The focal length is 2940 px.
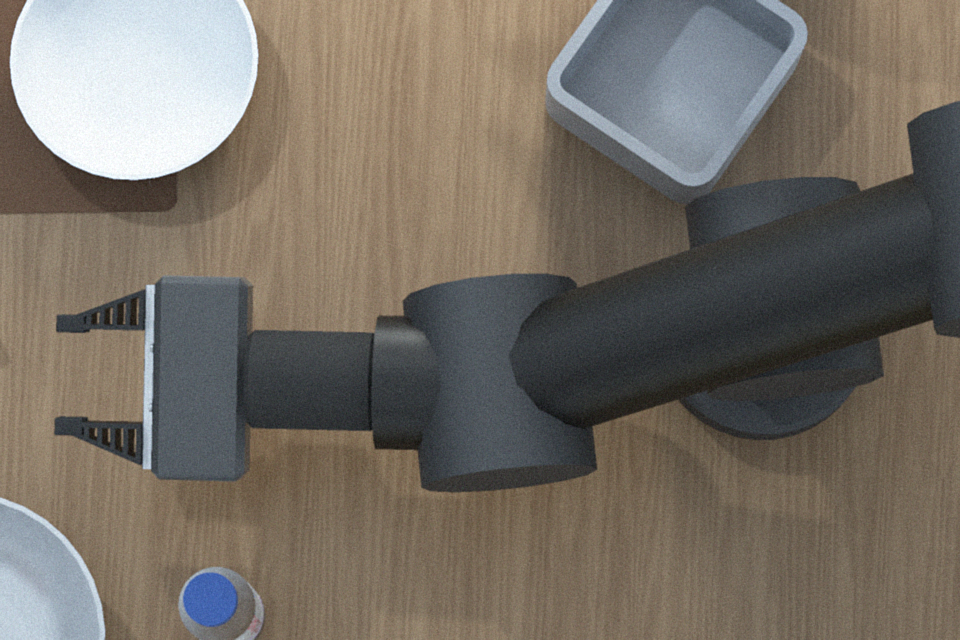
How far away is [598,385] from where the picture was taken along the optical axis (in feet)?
5.281

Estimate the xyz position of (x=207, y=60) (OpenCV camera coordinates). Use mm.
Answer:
(-171, -162, 1839)

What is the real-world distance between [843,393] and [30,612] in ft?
1.671

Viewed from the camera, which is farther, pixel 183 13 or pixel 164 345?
pixel 183 13

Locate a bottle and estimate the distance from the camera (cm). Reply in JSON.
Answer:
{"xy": [221, 606], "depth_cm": 165.5}

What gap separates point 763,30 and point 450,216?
9.00 inches

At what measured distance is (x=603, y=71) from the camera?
6.037 feet

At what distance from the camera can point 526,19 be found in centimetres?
184.9

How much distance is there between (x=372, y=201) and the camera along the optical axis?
1.829 m

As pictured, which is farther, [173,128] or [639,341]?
[173,128]

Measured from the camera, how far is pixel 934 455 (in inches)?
70.87

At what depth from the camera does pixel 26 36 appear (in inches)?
71.61

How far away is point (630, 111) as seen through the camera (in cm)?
183.5

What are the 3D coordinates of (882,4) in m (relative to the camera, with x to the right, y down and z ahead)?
(0.253, -0.199, 1.850)

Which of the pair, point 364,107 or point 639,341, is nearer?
point 639,341

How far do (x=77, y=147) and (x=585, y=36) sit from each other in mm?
321

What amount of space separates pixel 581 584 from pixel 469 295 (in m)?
0.239

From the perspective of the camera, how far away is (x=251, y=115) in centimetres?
183.9
